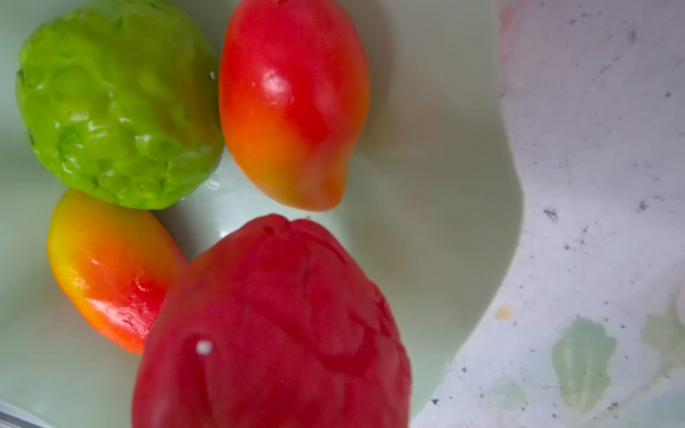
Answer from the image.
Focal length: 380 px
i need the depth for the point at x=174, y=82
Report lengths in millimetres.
111 millimetres
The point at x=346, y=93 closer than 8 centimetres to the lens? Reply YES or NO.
NO
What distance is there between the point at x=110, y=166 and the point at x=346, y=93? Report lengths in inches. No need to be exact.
3 inches
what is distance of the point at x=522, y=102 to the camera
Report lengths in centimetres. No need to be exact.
17 centimetres
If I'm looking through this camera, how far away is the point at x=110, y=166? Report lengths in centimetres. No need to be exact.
11 centimetres
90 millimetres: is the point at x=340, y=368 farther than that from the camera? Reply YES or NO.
NO
